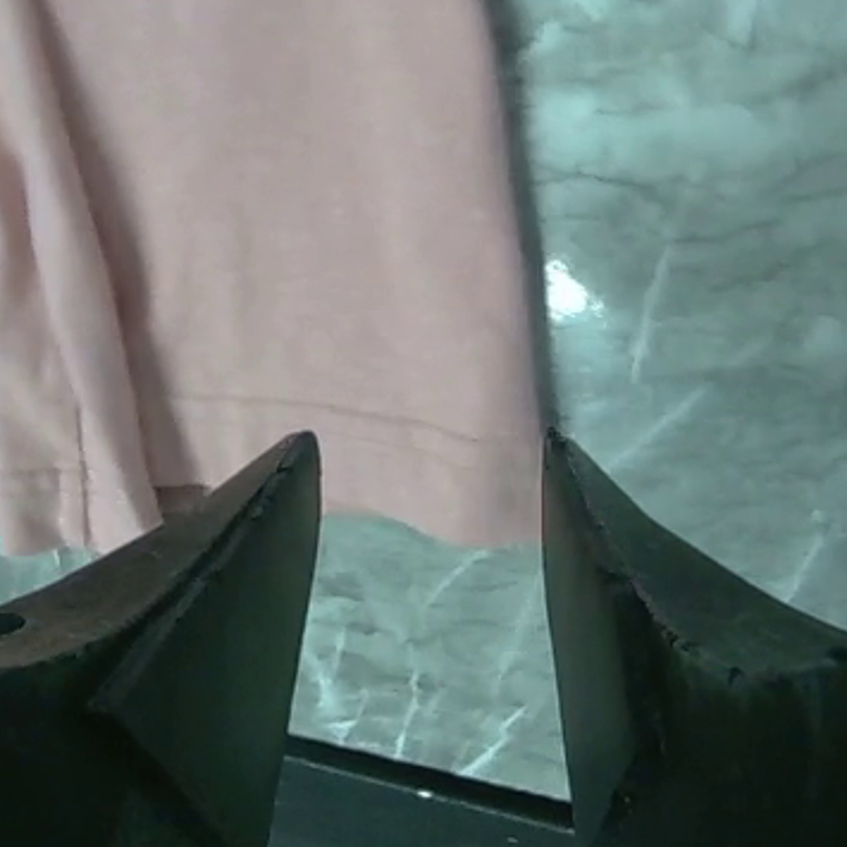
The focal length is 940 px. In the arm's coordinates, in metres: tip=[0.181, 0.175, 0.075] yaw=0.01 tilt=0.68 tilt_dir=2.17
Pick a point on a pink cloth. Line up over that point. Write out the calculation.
Pink cloth: pixel (125, 53)
Where the gripper would land: (564, 338)
Error right in the image ≈ -0.105 m
Error up in the image ≈ 0.060 m
Image right, in the arm's axes = (cos(yaw), sin(yaw)) = (cos(0.01), sin(0.01)) = (1.000, 0.010)
Image up, in the arm's axes = (-sin(yaw), cos(yaw)) = (-0.010, 1.000)
Move = error right · image right + error up · image up = -0.105 · (1.000, 0.010) + 0.060 · (-0.010, 1.000) = (-0.106, 0.059) m
New position = tip + move = (0.181, 0.175) + (-0.106, 0.059) = (0.075, 0.234) m
Length of the move = √((-0.106)² + 0.059²) = 0.121 m
Lined up to begin with (within 0.02 m)? 0.121 ≥ 0.02, so no
